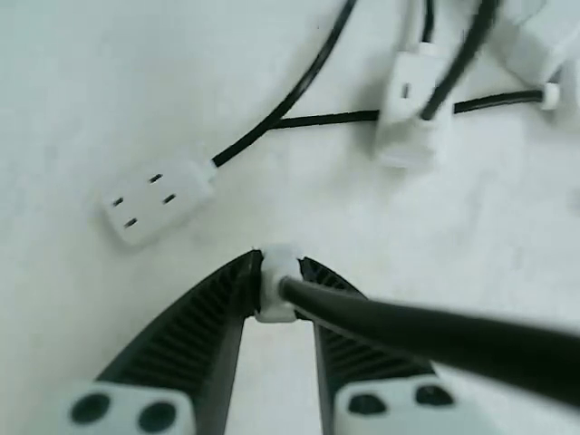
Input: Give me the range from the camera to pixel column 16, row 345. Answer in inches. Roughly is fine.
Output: Around 9in
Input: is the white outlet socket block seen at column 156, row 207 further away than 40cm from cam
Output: No
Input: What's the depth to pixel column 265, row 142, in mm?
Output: Around 214mm
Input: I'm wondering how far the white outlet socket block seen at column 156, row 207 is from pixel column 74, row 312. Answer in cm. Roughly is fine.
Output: Around 7cm
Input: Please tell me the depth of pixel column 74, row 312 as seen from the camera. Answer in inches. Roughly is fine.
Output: Around 9in
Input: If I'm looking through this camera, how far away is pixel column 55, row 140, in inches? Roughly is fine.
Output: Around 9in
